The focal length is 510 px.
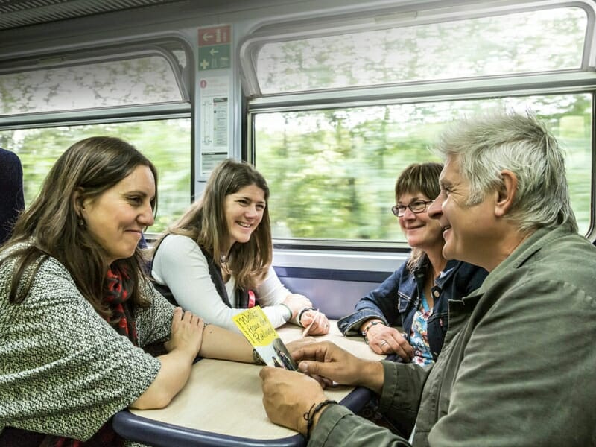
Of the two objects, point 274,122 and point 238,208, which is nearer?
point 238,208

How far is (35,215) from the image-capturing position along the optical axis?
4.80 feet

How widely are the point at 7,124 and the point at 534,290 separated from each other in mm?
4120

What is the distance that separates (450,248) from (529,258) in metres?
0.24

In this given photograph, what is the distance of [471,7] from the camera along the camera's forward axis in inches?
101

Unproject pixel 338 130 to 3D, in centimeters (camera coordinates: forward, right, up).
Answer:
(301, 24, 55)

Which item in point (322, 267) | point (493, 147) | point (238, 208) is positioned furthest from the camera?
point (322, 267)

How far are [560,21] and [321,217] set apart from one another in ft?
5.29

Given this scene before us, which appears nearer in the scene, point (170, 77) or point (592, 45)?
point (592, 45)

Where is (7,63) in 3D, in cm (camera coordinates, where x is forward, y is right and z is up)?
(380, -213, 117)

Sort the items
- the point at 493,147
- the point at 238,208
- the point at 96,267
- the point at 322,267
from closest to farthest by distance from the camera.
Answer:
1. the point at 493,147
2. the point at 96,267
3. the point at 238,208
4. the point at 322,267

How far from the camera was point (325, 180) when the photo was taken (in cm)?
306

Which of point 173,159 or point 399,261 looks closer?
point 399,261

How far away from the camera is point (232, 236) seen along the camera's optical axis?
8.07ft

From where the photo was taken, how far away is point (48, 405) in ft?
3.98

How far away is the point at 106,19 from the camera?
339cm

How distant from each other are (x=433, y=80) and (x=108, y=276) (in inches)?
78.6

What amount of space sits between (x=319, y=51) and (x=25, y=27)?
86.8 inches

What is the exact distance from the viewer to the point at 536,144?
1.06 metres

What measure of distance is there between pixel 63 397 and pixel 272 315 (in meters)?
1.16

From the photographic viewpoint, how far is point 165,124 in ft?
11.2

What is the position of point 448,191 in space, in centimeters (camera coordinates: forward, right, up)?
(116, 35, 7)

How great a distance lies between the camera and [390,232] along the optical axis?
2914 mm
